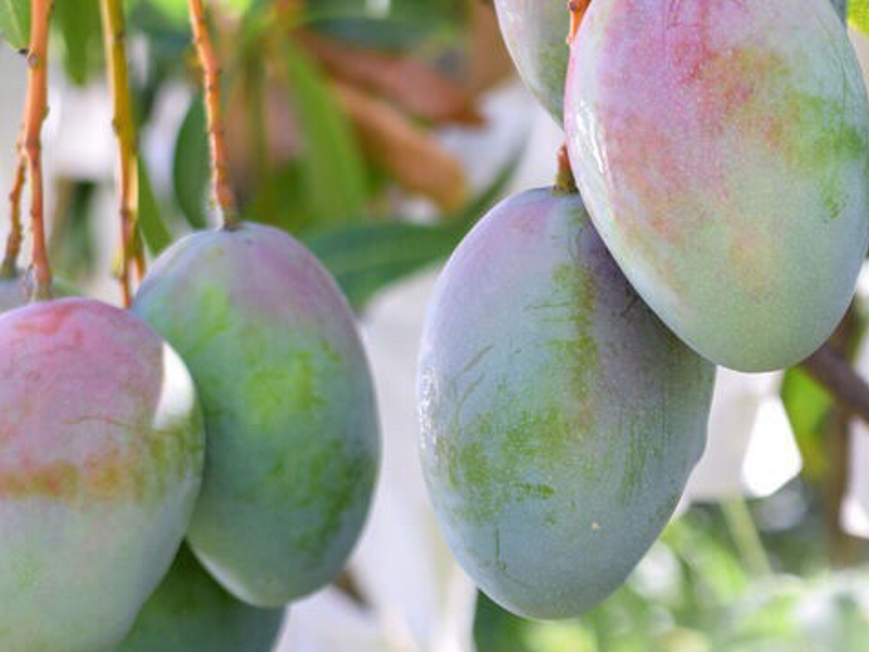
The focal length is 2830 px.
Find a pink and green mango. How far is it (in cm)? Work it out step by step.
Position in the image: (552, 410)
Edge pixels: (530, 190), (570, 614)
Size in the image = √((570 - 530)² + (614 - 190)²) = 426 px
True size ≈ 12.3 cm
Distance from the camera = focal length · true size / size in the image = 2830 · 12.3 / 426 = 81.7 cm
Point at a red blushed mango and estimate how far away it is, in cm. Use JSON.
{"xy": [725, 145], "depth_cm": 75.0}
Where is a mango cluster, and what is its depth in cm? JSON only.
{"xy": [645, 198], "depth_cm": 75.4}
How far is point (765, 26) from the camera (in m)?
0.750
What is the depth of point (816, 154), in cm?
75.4
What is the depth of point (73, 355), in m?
0.902
